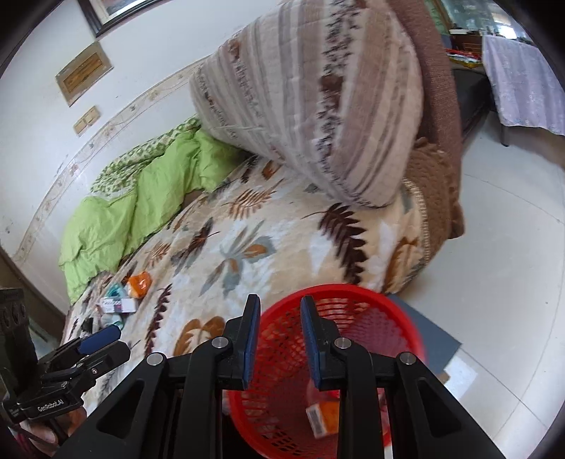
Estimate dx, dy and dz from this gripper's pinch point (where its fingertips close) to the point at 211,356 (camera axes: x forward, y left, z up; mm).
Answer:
(-60, 26, -5)

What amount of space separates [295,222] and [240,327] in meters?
0.298

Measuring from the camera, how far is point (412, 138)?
226mm

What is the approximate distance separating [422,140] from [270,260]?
38.6cm

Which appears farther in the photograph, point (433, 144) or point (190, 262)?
point (190, 262)

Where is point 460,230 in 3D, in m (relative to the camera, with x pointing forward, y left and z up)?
(0.358, -0.407, 0.030)

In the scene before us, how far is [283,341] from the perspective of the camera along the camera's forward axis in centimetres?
26.6

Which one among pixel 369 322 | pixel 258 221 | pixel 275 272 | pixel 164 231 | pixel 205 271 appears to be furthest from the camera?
pixel 164 231

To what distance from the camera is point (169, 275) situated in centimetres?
47.0

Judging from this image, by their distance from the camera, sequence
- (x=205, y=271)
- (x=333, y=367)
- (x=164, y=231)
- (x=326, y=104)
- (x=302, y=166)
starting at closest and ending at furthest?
(x=333, y=367) → (x=326, y=104) → (x=302, y=166) → (x=205, y=271) → (x=164, y=231)

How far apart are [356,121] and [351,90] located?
0.035 m

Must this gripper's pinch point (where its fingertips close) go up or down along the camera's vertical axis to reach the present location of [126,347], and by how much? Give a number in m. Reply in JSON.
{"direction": "down", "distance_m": 0.052}

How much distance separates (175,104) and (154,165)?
405 mm

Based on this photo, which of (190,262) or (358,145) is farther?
(190,262)

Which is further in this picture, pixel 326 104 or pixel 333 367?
pixel 326 104

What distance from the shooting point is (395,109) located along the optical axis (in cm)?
18.4

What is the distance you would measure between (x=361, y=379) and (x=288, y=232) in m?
0.315

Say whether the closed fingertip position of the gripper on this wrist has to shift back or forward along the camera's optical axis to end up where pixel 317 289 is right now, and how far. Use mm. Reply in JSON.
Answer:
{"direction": "forward", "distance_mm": 122}

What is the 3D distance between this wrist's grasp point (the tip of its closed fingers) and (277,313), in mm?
140

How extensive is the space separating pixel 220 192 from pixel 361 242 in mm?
494

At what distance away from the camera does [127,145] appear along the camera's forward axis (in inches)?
33.24

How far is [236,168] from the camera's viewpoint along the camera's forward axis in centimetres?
76.3

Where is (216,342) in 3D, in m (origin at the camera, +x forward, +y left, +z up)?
(0.077, 0.024, -0.039)

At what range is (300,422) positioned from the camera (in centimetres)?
20.8

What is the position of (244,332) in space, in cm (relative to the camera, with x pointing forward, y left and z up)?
(8.8, 1.5, -3.8)

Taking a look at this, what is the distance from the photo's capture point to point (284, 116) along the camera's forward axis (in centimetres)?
28.7

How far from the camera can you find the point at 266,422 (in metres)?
0.187
